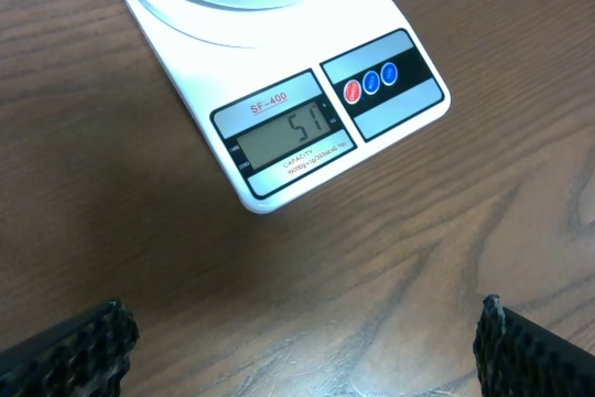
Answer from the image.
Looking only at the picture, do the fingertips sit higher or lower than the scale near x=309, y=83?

The fingertips are lower in the picture.

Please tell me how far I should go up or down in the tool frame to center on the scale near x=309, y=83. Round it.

Go 0.04 metres up.

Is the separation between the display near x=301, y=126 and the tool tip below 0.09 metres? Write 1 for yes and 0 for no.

0

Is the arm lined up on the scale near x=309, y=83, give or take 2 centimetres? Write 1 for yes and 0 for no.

0

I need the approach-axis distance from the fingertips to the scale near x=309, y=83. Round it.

I'd say 0.15 metres.

